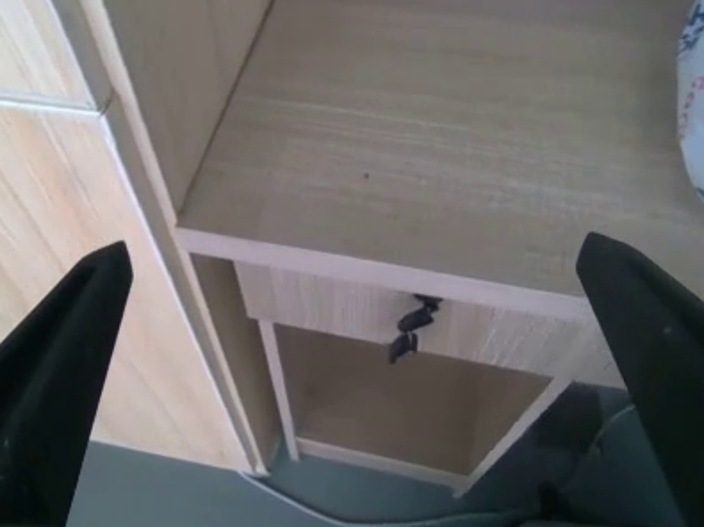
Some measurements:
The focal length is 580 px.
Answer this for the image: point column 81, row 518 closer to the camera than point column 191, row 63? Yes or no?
No
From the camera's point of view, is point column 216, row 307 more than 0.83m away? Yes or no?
No
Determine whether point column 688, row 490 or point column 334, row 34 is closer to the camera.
Point column 688, row 490
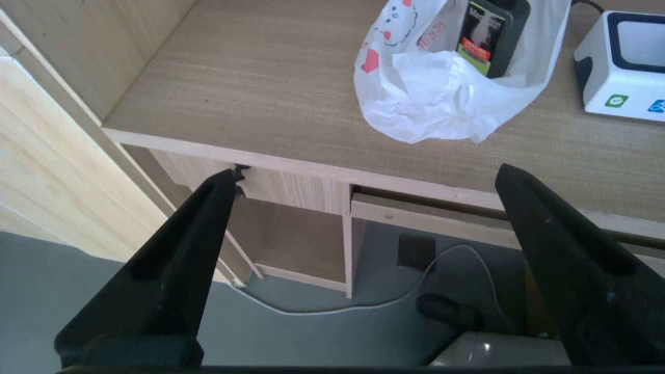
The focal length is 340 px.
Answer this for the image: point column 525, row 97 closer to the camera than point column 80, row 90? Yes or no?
Yes
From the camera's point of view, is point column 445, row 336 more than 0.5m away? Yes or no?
Yes
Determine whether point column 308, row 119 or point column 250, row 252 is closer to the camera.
Point column 308, row 119
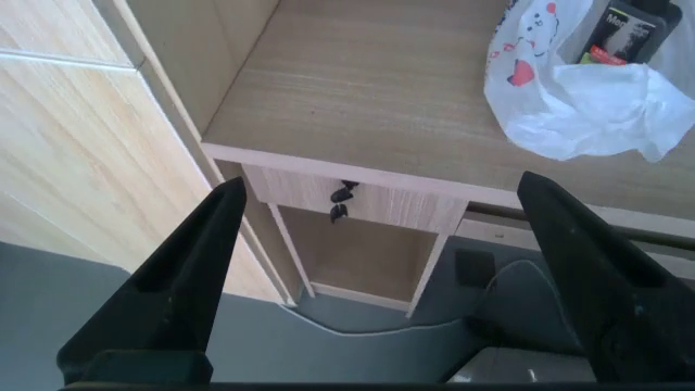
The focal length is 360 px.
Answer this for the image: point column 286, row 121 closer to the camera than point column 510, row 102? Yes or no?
No
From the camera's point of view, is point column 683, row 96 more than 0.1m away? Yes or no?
Yes
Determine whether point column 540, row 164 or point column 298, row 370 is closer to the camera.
Point column 540, row 164
